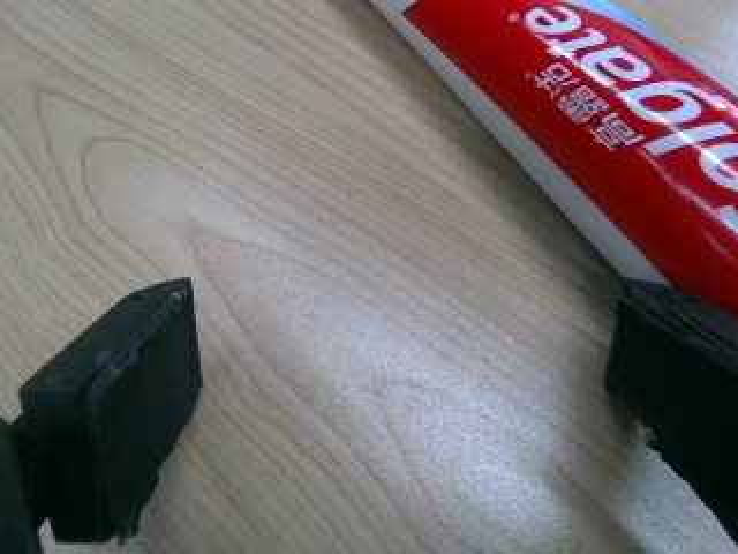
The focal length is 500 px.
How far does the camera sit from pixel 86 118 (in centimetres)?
13.6

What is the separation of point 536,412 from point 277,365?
53 millimetres

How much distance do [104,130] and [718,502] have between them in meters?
0.152

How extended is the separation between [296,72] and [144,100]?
4.4 centimetres

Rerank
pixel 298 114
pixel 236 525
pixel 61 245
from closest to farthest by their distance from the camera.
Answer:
pixel 236 525 → pixel 61 245 → pixel 298 114

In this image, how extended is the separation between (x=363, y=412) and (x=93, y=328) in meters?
0.052

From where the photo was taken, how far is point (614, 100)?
9.6 cm

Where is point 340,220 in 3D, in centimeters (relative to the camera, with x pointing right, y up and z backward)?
(-0.7, 1.4, -12.0)

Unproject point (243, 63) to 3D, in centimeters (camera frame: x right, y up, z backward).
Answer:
(-3.7, 6.3, -14.6)

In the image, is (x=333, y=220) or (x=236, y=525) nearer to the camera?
(x=236, y=525)

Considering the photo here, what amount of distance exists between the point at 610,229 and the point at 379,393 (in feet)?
0.181

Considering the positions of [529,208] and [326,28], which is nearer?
[529,208]

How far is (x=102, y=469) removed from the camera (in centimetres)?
6.0

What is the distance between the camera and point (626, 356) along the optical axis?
0.081 metres

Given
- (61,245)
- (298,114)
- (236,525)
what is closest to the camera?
(236,525)

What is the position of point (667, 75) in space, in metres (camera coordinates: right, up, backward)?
(0.056, 0.038, -0.095)

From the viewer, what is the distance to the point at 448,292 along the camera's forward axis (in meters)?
0.112

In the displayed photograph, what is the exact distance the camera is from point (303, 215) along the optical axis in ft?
0.397

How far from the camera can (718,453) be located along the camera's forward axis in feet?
0.210

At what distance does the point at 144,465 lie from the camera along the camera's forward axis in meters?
0.070

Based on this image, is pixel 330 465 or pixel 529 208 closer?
pixel 330 465

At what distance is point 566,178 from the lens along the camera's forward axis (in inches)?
4.06

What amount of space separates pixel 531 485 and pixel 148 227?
101 mm
